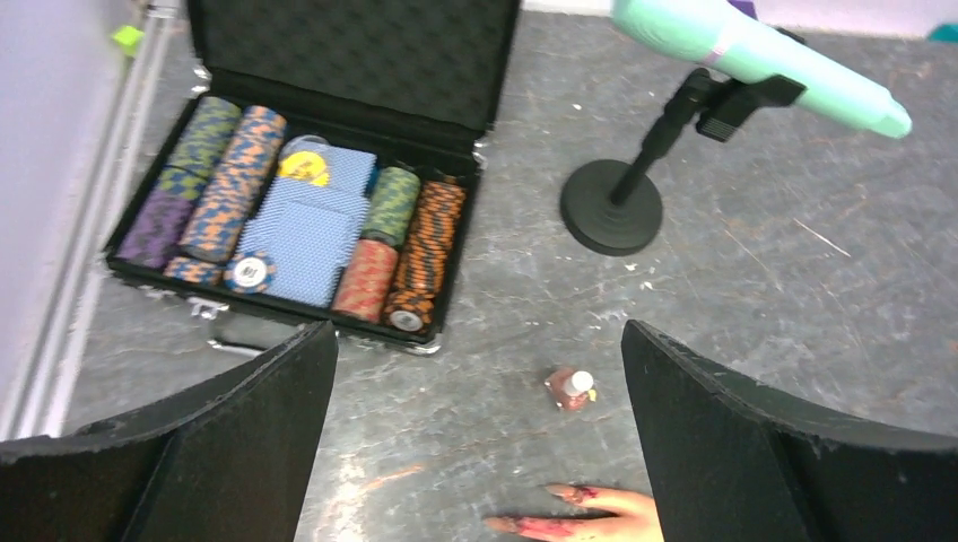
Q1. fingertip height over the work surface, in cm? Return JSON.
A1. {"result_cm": 29.8}

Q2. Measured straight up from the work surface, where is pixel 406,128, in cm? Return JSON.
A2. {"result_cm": 4.0}

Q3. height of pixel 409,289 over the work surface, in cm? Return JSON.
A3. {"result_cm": 3.9}

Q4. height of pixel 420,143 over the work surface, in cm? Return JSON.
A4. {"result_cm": 3.7}

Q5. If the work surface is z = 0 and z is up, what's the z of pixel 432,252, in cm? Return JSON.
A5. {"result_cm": 4.0}

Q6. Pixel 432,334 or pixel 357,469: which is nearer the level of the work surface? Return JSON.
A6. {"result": "pixel 357,469"}

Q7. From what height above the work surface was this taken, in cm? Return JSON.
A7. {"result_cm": 44.3}

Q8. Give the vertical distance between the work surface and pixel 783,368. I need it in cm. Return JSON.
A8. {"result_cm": 0.0}

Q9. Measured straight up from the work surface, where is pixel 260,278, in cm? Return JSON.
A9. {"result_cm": 2.9}

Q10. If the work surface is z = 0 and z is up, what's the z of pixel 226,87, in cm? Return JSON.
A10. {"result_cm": 4.1}

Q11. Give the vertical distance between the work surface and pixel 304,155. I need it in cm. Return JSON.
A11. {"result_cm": 2.8}

